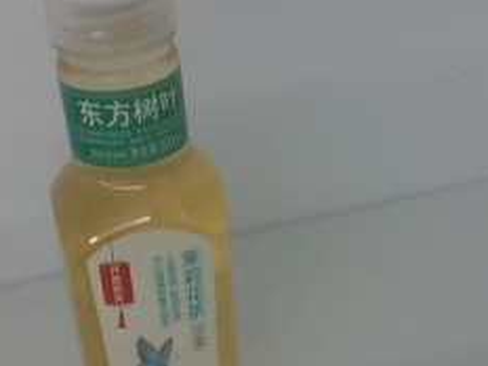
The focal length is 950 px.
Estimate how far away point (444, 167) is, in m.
0.590
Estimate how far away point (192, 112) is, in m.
0.518
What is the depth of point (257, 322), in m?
0.497
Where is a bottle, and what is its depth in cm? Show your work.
Position in the image: (137, 188)
Opposite edges: (59, 236), (225, 208)
Span in pixels = √((225 - 59)² + (236 - 208)²) = 168 px
Actual span ≈ 5.9 cm
Depth = focal length × actual span / span in pixels = 950 × 5.9 / 168 = 33.4 cm
